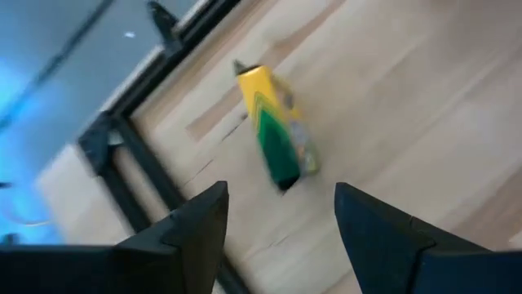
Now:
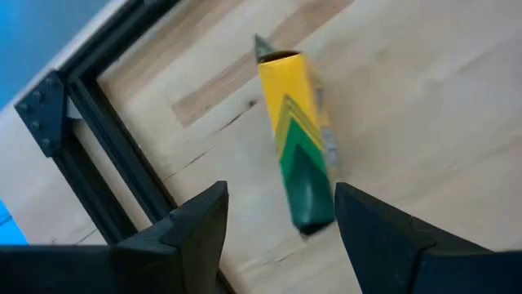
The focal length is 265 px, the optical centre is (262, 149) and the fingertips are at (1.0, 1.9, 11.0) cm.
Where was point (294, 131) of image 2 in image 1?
[264, 116]
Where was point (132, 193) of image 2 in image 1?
[157, 199]
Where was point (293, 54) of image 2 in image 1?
[259, 66]
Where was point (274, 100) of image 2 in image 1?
[249, 97]
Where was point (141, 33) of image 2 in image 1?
[162, 79]
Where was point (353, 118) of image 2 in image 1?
[319, 116]
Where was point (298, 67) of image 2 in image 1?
[262, 73]
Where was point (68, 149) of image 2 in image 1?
[111, 168]
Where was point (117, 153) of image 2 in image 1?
[147, 169]
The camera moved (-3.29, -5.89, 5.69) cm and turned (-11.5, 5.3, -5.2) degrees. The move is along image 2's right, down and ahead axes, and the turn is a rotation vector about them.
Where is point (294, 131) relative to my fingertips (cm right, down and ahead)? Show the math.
Match in image 1: (264, 116)
Lens distortion: small
Corrected for the turn = (264, 116) rotated by (11.5, -5.3, 5.2) degrees = (245, 59)
Shift in y = 59 - 131 = -72 px
Pixels from centre = 59 - 149 = -90 px
Depth = (focal length × move down - pixels from centre × move ahead) / shift = (265 × (-5.89) - (-90) × 5.69) / (-72) = (-1560.85 - (-512.1)) / (-72) = -1048.75 / (-72) = 14.6 cm
Right of the camera = (x - centre x) × depth / focal length = (294 - 262) × 14.6 / 265 = 1.8 cm
Down from the camera = (y - centre y) × depth / focal length = (131 - 149) × 14.6 / 265 = -1.0 cm
From the fingertips = (right, down, depth) - fingertips = (1.8, -1.0, 14.6) - (1.0, 1.9, 11.0) = (0.8, -2.9, 3.6) cm
Between the fingers? no
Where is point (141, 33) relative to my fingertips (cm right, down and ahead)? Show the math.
Match in image 1: (162, 79)
Lens distortion: small
Corrected for the turn = (162, 79) rotated by (11.5, -5.3, 5.2) degrees = (133, 2)
Shift in y = 2 - 33 = -31 px
Pixels from centre = 2 - 149 = -147 px
Depth = (focal length × move down - pixels from centre × move ahead) / shift = (265 × (-5.89) - (-147) × 5.69) / (-31) = (-1560.85 - (-836.43)) / (-31) = -724.42 / (-31) = 23.4 cm
Right of the camera ≈ -10.8 cm
Down from the camera ≈ -10.4 cm
From the fingertips = (right, down, depth) - fingertips = (-10.8, -10.4, 23.4) - (1.0, 1.9, 11.0) = (-11.8, -12.3, 12.4) cm
Between the fingers? no
